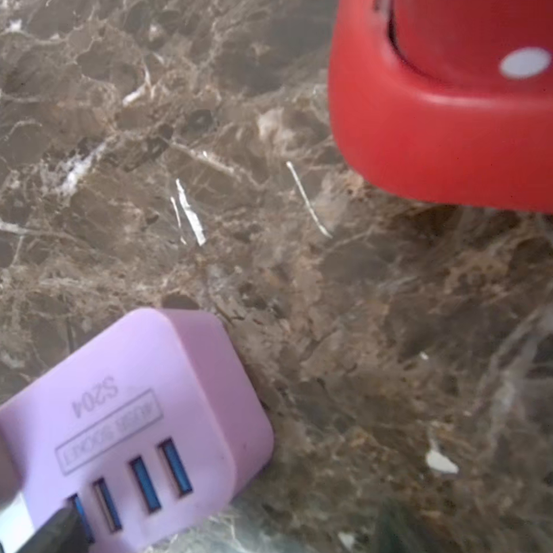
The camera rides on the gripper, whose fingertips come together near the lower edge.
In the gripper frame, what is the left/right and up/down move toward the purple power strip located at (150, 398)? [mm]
21 left; 26 up
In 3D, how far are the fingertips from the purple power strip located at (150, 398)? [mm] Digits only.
36
